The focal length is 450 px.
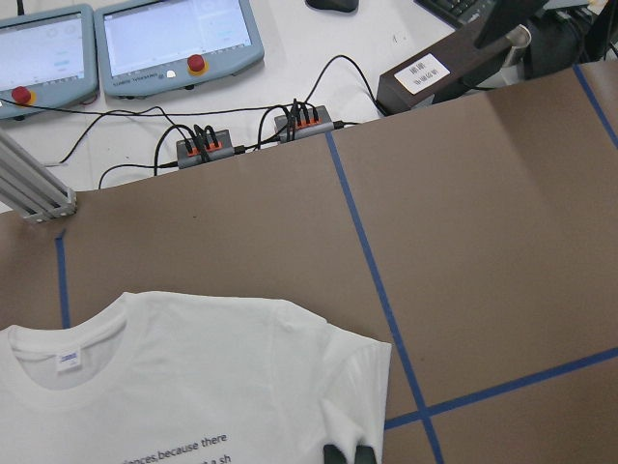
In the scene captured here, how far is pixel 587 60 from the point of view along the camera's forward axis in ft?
2.417

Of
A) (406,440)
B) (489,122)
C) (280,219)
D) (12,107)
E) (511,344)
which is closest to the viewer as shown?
(406,440)

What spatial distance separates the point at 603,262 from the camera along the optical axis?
575mm

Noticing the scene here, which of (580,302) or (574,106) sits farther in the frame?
(574,106)

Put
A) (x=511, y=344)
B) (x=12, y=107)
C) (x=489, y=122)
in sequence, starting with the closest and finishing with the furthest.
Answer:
(x=511, y=344), (x=489, y=122), (x=12, y=107)

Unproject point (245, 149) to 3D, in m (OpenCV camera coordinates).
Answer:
(-0.107, -0.135, 0.741)

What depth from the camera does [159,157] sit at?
773 mm

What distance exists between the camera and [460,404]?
51.7cm

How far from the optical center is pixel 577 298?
55.8 centimetres

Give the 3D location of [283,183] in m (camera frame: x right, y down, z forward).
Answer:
(-0.038, -0.067, 0.633)

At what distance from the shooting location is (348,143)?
0.653 meters

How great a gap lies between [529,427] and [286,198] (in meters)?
0.407

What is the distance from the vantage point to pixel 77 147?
788mm

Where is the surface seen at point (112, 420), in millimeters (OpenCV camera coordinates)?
(-231, 221, 520)

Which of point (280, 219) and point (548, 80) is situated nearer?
point (280, 219)

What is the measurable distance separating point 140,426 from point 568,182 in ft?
2.086

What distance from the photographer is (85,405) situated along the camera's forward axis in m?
0.529

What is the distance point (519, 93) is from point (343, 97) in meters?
0.292

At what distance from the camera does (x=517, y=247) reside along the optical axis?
58.6 cm

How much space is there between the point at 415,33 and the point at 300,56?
227 mm

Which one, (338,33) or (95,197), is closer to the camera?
(95,197)

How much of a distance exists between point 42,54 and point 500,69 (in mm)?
836

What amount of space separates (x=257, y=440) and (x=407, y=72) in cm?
59.2
